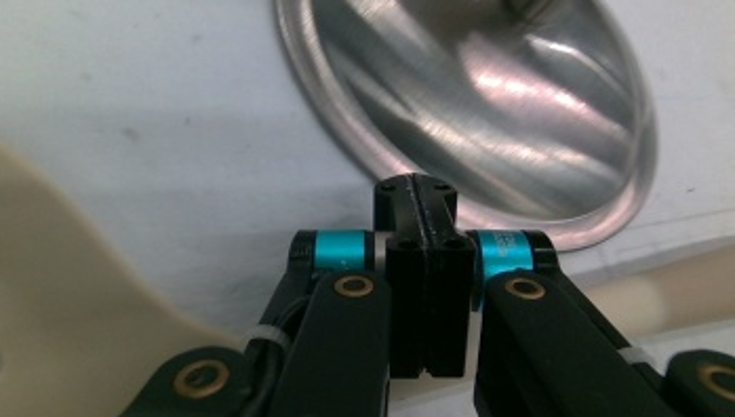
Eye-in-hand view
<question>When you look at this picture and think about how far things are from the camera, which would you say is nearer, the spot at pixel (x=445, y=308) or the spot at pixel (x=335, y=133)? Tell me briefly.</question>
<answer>It's the spot at pixel (x=445, y=308).</answer>
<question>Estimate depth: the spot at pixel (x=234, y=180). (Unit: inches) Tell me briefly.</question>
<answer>About 4.1 inches from the camera.</answer>
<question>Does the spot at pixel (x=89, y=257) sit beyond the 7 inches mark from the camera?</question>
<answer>No.</answer>
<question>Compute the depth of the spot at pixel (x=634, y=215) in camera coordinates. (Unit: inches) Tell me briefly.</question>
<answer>Maybe 6.0 inches.</answer>
